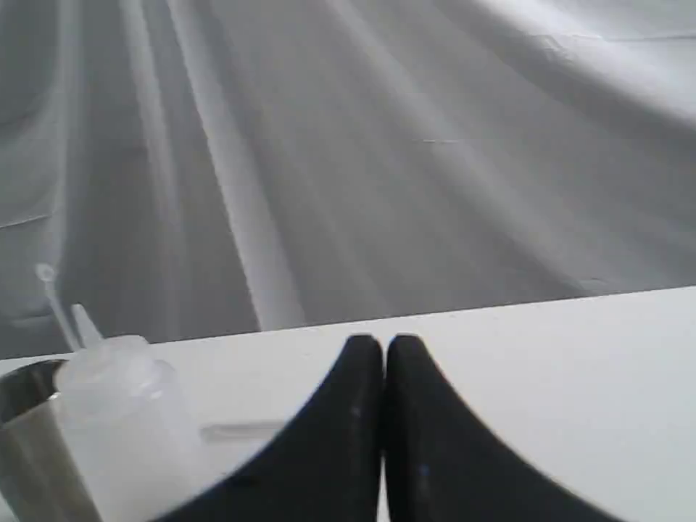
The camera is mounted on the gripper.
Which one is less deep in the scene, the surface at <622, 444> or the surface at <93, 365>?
surface at <93, 365>
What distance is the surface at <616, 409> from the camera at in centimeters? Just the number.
50.5
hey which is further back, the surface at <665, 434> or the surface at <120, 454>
surface at <665, 434>
